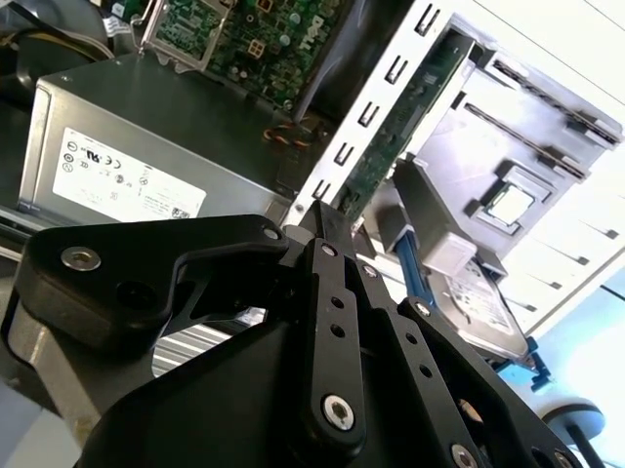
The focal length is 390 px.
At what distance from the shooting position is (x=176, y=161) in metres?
0.207

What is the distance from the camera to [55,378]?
0.065m

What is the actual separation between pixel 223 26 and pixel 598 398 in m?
2.361

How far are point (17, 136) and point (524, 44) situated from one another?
16.33 inches

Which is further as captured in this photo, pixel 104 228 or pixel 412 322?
pixel 412 322

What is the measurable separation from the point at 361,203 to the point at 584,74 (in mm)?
225

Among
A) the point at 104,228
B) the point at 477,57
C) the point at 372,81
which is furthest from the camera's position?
the point at 477,57

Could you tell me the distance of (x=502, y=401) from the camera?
0.285 ft

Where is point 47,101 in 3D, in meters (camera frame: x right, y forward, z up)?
(-0.132, 0.191, 0.066)

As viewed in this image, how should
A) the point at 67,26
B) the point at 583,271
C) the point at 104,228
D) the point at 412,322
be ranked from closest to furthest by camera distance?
the point at 104,228, the point at 412,322, the point at 67,26, the point at 583,271

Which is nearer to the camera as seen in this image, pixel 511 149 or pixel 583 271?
pixel 511 149

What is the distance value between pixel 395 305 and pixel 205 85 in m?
0.255

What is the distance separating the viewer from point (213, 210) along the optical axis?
222 millimetres

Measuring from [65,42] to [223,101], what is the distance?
5.59 inches

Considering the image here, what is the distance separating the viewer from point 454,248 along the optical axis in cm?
25.0

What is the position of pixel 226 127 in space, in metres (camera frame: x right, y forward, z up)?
(-0.057, 0.257, 0.071)

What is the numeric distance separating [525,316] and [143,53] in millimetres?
493

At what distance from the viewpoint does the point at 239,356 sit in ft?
0.238

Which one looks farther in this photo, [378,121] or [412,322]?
[378,121]

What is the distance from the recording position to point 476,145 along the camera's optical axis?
1.158 feet

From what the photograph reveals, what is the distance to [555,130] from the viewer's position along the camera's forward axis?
1.128 ft

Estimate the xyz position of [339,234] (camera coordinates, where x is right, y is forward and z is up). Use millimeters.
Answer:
(10, 141, 0)

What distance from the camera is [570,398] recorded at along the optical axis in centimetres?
186.4
